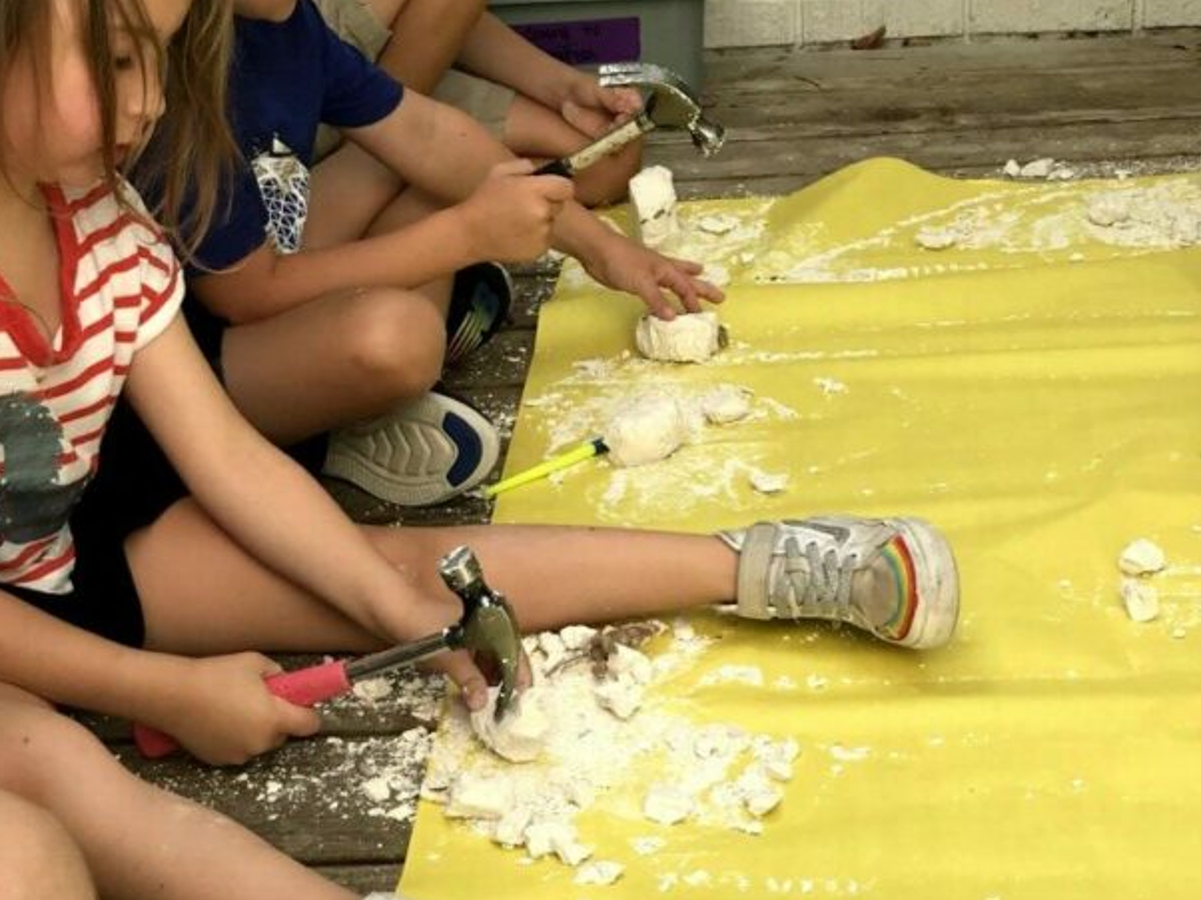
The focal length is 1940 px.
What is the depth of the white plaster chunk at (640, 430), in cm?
220.1
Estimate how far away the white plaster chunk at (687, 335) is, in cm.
239.3
